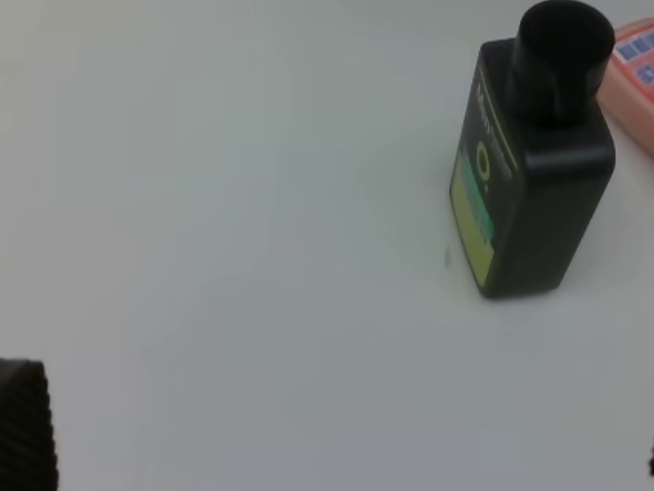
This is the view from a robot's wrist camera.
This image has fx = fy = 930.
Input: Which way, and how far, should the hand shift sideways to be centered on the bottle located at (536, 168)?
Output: 7.1 centimeters right.
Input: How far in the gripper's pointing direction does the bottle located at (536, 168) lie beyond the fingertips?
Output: Around 19.9 centimeters.
